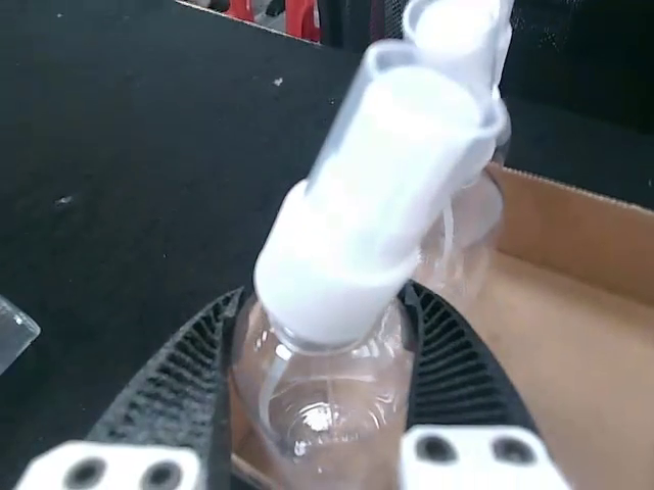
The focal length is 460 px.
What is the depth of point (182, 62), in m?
0.366
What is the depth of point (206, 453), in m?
0.080
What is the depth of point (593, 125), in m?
0.285
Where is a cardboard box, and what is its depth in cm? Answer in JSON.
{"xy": [562, 313], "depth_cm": 20.7}
